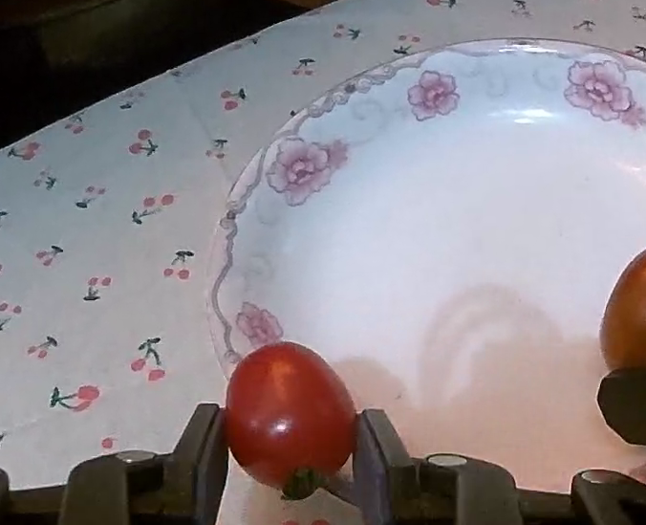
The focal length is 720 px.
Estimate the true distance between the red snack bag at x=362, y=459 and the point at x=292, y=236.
I don't see any red snack bag in this image.
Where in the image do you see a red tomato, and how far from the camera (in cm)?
x=290, y=417, 14.0 cm
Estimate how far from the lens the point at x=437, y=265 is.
Estimated at 22.6 cm.
